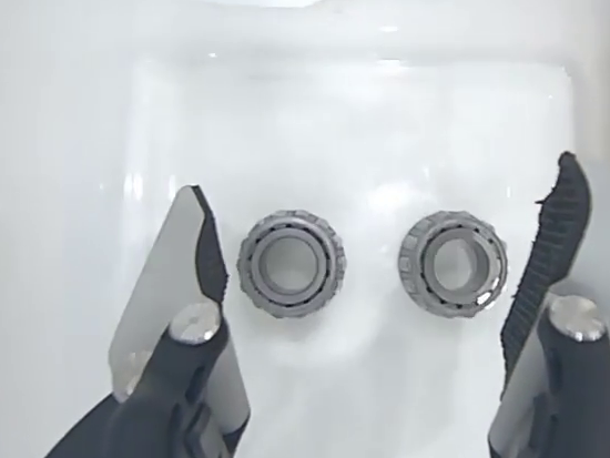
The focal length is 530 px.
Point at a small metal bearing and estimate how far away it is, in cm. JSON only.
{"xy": [450, 257], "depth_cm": 19.4}
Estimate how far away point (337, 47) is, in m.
0.20
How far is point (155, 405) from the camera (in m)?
0.08
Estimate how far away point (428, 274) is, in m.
0.18
